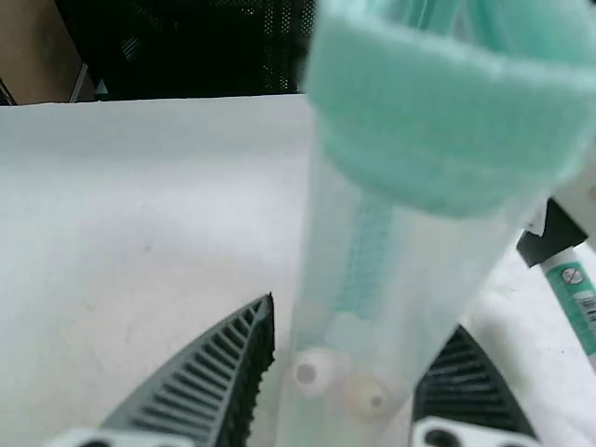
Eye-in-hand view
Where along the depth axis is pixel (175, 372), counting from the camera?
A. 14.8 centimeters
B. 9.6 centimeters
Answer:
B
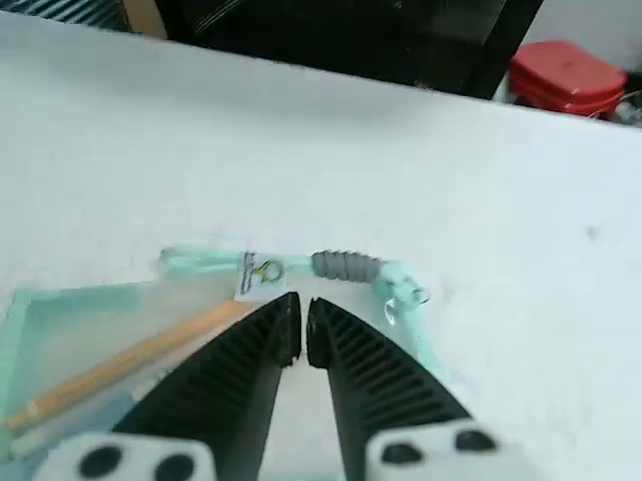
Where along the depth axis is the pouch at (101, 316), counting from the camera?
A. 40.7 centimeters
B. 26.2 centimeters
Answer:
B
